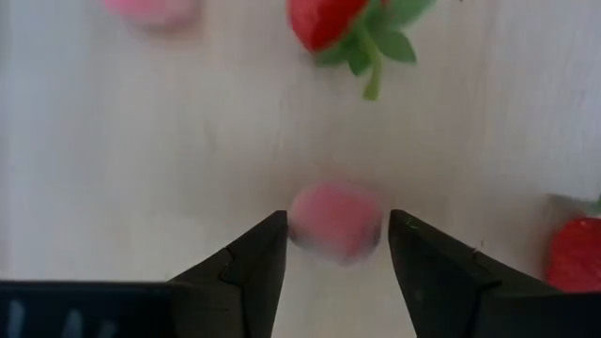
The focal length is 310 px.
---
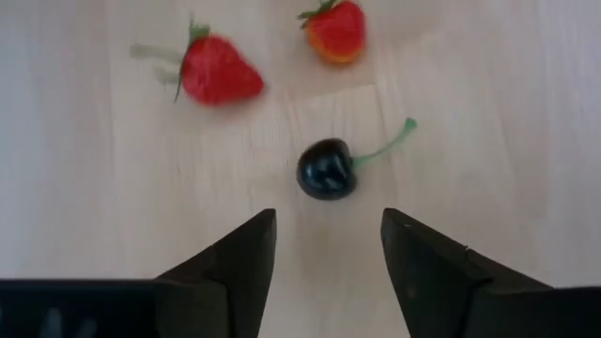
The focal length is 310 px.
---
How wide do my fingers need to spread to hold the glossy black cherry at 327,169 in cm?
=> 2.5
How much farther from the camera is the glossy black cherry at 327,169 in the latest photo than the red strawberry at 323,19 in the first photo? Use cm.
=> 4.1
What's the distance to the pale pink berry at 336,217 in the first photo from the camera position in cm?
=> 10.8
